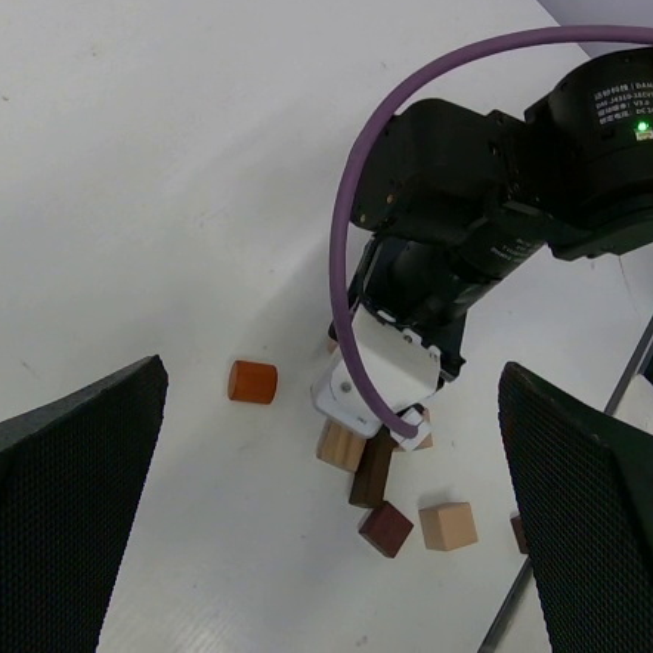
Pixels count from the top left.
Is the dark red cube at [387, 528] narrow enough for a 2 centimeters grip? Format: JSON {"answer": false}
Given a maximum jaw aperture of 2 centimeters, is the tan cube at [449, 531] too wide to be grasped between the jaws? Format: JSON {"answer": true}
how far and which way, in camera directions (left/right, up/down, forward/back), is the dark red cube at [387, 528] from the tan cube at [449, 531]? Answer in cm. Positive means right and down and forward. Format: JSON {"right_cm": -4.7, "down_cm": -0.4, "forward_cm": -0.3}
